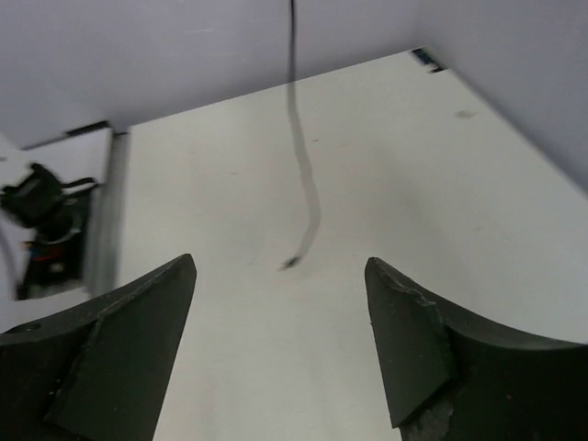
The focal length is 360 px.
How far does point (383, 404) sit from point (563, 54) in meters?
0.516

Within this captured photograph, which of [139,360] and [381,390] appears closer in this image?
[139,360]

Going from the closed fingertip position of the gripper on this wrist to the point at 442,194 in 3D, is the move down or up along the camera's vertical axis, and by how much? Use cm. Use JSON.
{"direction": "up", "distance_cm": 6.6}

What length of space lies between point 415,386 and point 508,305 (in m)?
0.428

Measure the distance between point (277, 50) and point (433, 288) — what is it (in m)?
0.618

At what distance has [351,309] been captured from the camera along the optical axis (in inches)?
18.23

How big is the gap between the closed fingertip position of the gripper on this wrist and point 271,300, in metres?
0.342

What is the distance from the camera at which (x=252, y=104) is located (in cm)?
76.2

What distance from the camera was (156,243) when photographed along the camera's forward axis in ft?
1.829

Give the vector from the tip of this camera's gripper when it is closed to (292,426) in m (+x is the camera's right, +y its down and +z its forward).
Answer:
(0.004, 0.201, 0.237)

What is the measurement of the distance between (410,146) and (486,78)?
18.4 cm

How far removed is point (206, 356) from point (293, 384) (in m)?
0.114

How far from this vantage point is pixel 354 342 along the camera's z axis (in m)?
0.437

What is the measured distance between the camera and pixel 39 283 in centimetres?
53.2

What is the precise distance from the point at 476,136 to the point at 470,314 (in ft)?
2.103

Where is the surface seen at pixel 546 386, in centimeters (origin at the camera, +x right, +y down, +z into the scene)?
(3.7, 2.4, 5.3)

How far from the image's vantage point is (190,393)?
417 millimetres

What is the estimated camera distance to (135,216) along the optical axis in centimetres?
59.7

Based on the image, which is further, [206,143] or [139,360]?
[206,143]

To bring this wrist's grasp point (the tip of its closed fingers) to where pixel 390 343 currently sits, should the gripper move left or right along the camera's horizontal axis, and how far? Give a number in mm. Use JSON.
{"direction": "right", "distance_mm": 37}

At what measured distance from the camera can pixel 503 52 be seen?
586mm

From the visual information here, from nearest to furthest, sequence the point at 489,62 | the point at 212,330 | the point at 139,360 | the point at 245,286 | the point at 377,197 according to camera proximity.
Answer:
the point at 139,360
the point at 212,330
the point at 245,286
the point at 377,197
the point at 489,62

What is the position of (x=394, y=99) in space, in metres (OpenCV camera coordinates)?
(0.204, -0.257, 0.729)

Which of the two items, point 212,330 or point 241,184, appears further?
point 241,184

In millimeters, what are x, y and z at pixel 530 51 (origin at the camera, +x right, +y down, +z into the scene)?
(355, -262, 534)

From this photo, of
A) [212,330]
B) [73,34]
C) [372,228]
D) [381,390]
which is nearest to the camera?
[381,390]

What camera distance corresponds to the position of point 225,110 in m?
0.757
